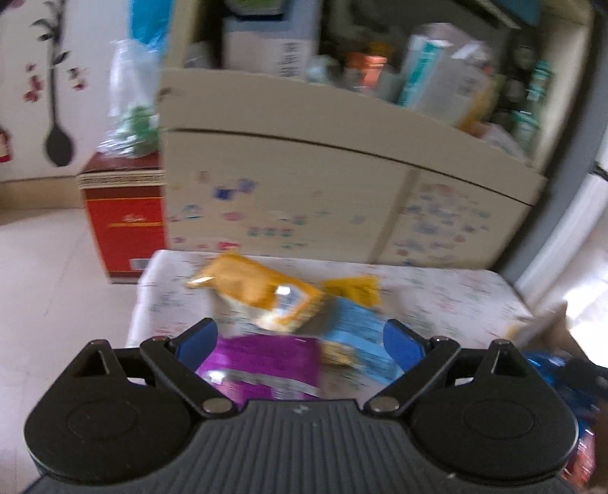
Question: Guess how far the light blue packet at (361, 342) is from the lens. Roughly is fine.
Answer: 0.25 metres.

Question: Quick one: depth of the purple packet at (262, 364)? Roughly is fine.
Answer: 0.20 metres.

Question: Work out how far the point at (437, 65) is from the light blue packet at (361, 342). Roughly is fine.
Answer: 0.28 metres.

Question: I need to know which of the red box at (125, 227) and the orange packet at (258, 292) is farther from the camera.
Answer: The red box.

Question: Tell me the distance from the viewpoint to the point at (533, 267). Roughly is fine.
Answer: 0.41 metres.

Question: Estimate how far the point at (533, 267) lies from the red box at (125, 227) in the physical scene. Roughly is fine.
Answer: 0.80 metres.

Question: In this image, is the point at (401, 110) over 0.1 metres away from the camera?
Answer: Yes.

